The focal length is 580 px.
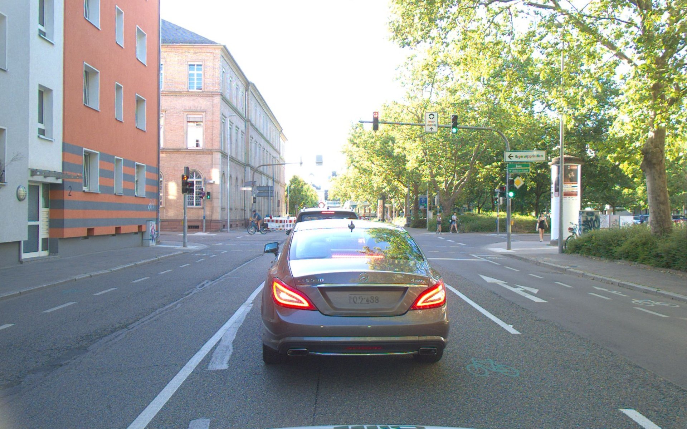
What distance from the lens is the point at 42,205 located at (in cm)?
1736

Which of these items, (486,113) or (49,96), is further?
(486,113)

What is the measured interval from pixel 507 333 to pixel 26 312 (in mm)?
7500

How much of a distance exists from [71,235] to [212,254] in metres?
5.10

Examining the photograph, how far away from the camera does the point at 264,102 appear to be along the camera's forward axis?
6515cm

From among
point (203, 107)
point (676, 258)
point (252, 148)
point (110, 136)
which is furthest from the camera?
point (252, 148)

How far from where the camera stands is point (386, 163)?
234 ft

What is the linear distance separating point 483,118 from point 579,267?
3042cm

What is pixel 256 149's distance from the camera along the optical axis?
2464 inches

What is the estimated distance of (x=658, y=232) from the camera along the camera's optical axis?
56.2 feet

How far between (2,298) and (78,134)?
937 cm

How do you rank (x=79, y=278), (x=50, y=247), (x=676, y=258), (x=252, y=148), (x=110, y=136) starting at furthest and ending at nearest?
(x=252, y=148) > (x=110, y=136) > (x=50, y=247) > (x=676, y=258) > (x=79, y=278)

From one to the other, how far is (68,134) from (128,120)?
5438mm

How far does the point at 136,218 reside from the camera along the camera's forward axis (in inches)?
953

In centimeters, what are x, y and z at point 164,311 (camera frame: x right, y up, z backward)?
(-298, -155, -936)

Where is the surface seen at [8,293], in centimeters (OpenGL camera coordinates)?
(-643, -148, -1089)

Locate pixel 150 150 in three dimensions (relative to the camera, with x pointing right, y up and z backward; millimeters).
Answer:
(-8928, 2598, -26027)

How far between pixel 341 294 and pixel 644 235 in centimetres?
1523

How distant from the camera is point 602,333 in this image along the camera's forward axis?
25.3 feet

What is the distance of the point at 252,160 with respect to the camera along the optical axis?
59.3 meters

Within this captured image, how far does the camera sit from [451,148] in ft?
153
